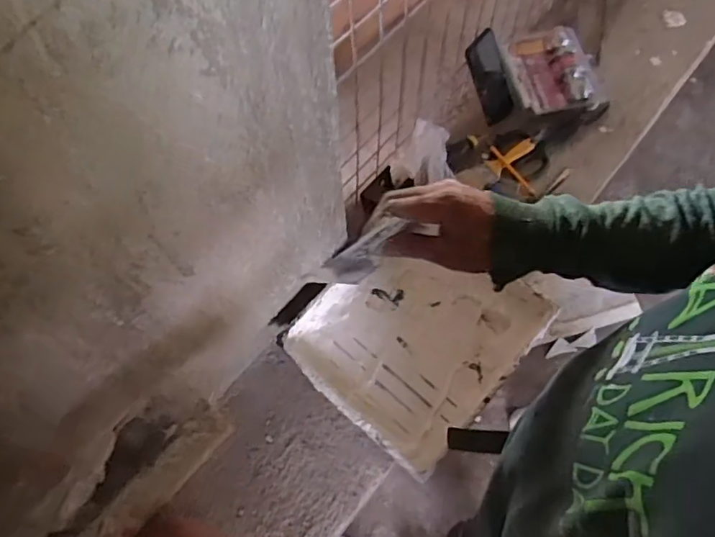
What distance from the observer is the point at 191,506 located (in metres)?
0.777

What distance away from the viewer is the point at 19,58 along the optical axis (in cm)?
33.4

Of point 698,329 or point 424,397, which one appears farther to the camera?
point 424,397

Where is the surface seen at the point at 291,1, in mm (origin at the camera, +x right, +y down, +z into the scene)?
(-56, -227, 474)

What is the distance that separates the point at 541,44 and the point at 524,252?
2.640 feet

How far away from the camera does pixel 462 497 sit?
4.576 ft

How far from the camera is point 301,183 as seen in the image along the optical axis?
0.675m

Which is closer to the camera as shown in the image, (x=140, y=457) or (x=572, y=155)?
(x=140, y=457)

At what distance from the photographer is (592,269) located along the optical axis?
0.491 m

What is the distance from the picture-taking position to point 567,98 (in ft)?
3.511

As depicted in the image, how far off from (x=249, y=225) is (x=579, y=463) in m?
0.421

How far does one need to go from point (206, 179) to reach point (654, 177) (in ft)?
5.791

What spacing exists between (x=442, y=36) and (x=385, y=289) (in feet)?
1.982

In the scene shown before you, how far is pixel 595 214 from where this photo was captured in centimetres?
46.8

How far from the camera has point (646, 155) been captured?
1.866 m

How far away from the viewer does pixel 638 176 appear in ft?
6.093

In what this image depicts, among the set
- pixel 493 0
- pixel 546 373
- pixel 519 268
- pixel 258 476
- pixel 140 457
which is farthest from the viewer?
pixel 546 373

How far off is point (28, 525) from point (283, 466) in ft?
1.124

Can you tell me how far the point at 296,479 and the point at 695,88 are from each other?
78.83 inches

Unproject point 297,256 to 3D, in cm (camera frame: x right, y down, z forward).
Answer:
(-8.5, -1.7, 78.8)

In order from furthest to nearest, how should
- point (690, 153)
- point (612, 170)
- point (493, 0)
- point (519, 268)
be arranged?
point (690, 153)
point (493, 0)
point (612, 170)
point (519, 268)

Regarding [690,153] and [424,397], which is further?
[690,153]

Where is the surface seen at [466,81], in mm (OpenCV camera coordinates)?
(216, -370, 1105)
